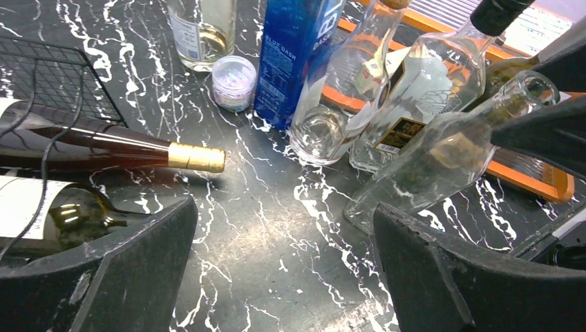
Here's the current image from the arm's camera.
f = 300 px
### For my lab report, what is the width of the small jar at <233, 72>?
Roughly 58 mm.

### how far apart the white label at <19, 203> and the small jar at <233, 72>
Roughly 269 mm.

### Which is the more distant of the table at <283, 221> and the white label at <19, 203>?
The table.

